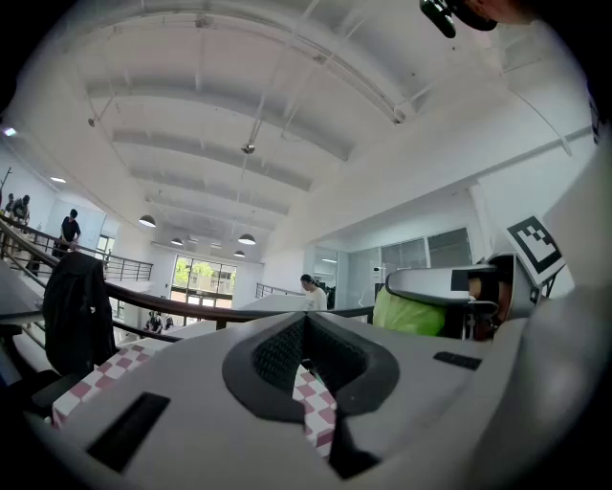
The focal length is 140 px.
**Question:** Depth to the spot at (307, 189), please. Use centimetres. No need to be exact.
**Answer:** Around 380 cm.

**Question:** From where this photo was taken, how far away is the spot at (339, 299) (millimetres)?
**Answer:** Around 4384 mm.

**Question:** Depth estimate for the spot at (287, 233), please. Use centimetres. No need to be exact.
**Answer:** Around 467 cm.

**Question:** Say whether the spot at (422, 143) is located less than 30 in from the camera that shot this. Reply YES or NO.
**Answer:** NO.

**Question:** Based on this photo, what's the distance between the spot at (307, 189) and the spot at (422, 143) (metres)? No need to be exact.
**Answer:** Around 2.91 m.

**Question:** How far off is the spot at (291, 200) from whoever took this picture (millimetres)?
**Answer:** Around 4559 mm.

